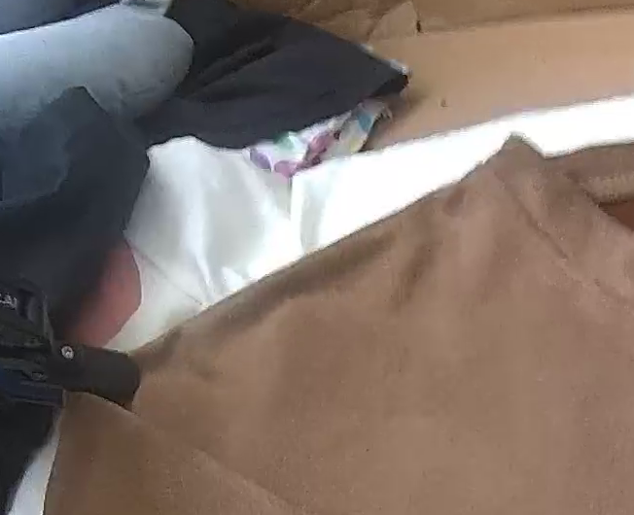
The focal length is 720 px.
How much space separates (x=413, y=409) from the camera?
0.682 feet

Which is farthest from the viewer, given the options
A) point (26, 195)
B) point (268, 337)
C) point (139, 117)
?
point (139, 117)

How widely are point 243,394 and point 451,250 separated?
8.5 centimetres

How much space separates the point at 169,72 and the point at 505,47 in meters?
0.194

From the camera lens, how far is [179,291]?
300 millimetres

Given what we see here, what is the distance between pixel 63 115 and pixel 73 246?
67mm

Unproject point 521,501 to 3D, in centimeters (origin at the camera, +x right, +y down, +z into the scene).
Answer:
(5.1, 6.0, 16.8)

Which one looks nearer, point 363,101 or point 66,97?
point 66,97

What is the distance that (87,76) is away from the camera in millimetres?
372

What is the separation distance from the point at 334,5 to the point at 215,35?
9.6 centimetres

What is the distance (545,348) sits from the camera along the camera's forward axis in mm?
198

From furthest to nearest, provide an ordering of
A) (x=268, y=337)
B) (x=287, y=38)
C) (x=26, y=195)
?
1. (x=287, y=38)
2. (x=26, y=195)
3. (x=268, y=337)

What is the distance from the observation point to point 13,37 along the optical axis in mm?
374

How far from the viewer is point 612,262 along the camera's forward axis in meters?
0.204

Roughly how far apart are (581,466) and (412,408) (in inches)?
2.23

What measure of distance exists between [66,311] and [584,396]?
21.1cm

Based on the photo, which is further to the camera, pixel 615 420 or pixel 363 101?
pixel 363 101

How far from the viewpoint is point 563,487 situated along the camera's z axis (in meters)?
0.165

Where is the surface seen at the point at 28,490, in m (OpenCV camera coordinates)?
(-0.125, 0.092, 0.279)

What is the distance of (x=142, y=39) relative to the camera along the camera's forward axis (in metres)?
0.414

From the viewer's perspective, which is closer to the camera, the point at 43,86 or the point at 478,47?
the point at 43,86

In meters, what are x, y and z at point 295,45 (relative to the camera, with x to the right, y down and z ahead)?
(-0.016, -0.137, 0.452)

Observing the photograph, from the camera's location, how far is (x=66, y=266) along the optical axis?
29.3 cm
